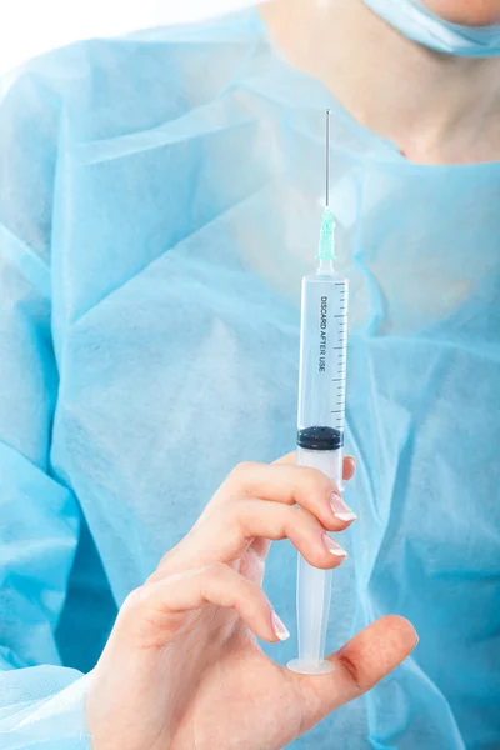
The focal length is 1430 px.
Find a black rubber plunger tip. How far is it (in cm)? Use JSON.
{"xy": [320, 439], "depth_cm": 52.0}
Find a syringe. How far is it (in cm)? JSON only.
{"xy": [319, 420], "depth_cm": 53.7}
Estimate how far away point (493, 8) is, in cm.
63.6
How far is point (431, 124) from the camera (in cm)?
69.6
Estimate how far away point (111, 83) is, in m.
0.67
